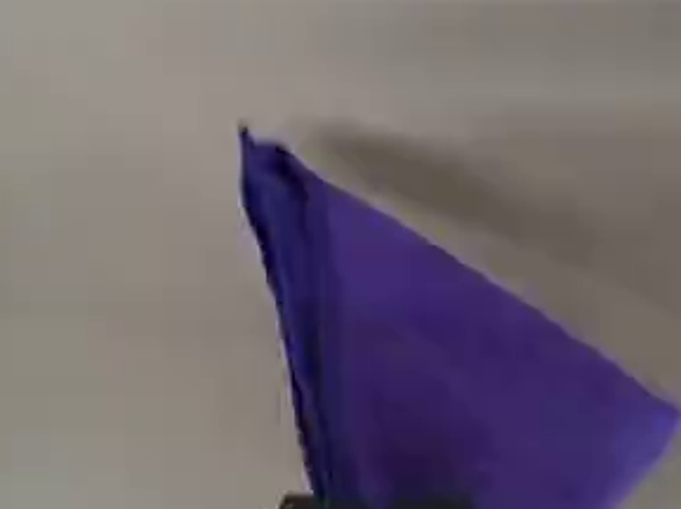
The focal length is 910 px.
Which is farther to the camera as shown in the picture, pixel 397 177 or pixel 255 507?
pixel 255 507

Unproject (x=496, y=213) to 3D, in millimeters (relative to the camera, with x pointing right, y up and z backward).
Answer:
(77, 20, -443)

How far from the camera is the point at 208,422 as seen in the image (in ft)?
1.755

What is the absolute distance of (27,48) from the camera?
18.45 inches

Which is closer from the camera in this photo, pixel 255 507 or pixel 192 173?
pixel 192 173

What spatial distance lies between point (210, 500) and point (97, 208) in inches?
7.47

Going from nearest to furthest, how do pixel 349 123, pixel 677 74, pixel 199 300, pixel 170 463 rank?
pixel 677 74 → pixel 349 123 → pixel 199 300 → pixel 170 463

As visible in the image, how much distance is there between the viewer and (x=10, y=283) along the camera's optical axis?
1.731 ft

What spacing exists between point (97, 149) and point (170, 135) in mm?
41

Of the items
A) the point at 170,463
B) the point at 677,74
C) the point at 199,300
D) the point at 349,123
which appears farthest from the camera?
the point at 170,463

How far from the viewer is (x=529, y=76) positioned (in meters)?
0.413

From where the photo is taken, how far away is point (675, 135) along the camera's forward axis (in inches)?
16.05

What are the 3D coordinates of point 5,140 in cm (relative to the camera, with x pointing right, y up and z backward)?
(-17.2, 5.9, -49.2)

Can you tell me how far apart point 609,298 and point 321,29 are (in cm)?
19.2

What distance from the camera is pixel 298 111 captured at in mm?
447

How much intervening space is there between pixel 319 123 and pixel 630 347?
0.633 feet

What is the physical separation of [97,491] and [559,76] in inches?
14.75

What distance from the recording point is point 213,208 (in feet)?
1.573

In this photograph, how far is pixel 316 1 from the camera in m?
0.424

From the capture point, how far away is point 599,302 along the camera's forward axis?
0.449 meters

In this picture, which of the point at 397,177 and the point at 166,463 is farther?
the point at 166,463

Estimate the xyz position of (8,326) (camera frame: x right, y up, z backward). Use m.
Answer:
(-0.188, -0.041, -0.540)

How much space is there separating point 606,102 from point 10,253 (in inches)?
12.95
